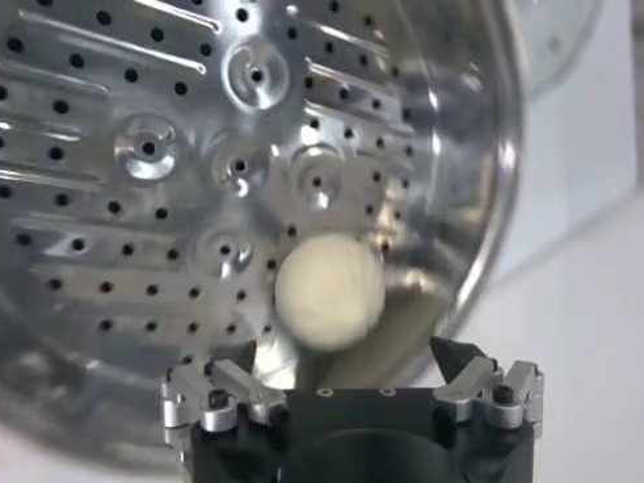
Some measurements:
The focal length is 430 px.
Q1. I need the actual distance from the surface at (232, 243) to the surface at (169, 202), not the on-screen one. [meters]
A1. 0.045 meters

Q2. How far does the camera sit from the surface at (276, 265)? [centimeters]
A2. 28.6 centimeters

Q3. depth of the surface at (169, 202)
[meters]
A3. 0.249 meters

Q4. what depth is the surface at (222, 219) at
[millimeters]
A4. 264 millimeters

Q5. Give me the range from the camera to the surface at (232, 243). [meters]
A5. 0.270 meters

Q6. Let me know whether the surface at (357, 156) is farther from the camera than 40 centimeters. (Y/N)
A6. N

